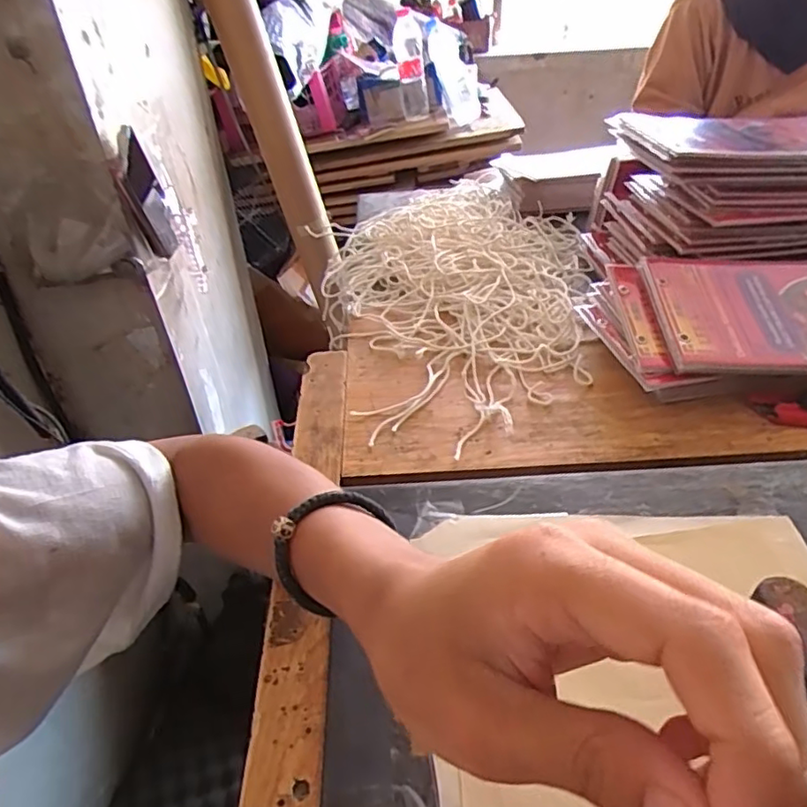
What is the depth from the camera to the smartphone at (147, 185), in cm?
77.0
